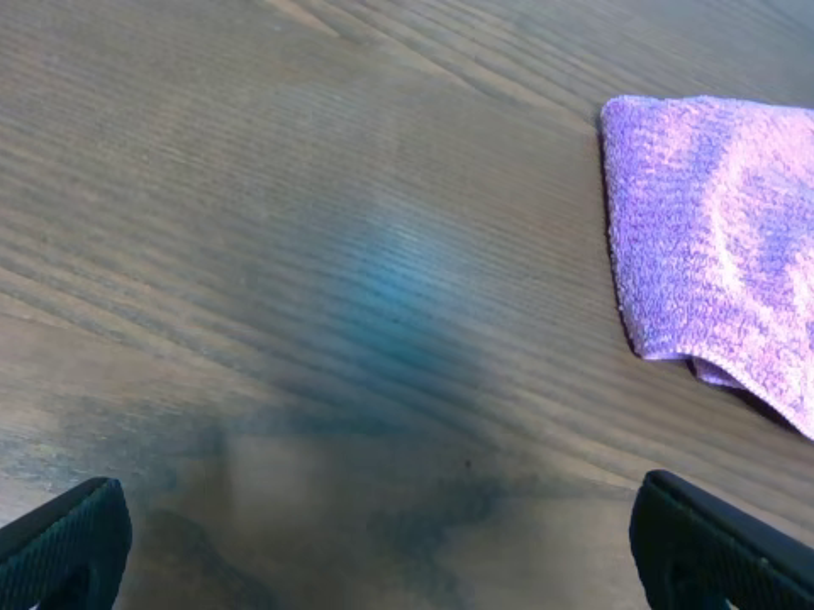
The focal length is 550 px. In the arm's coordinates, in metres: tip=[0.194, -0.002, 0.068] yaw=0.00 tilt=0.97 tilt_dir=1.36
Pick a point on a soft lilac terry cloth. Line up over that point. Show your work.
Soft lilac terry cloth: at (763, 288)
Where the gripper would land: (286, 540)
Error right in the image: about 0.199 m
Error up in the image: about 0.108 m
Image right, in the arm's axes = (cos(yaw), sin(yaw)) = (cos(0.00), sin(0.00)) = (1.000, 0.000)
Image up, in the arm's axes = (-sin(yaw), cos(yaw)) = (0.000, 1.000)
Move = error right * image right + error up * image up = 0.199 * (1.000, 0.000) + 0.108 * (0.000, 1.000) = (0.199, 0.108) m
Goal = tip + move = (0.194, -0.002) + (0.199, 0.108) = (0.393, 0.106) m
Length of the move = sqrt(0.199^2 + 0.108^2) = 0.226 m
Lined up to begin with (within 0.02 m)? 0.226 >= 0.02, so no
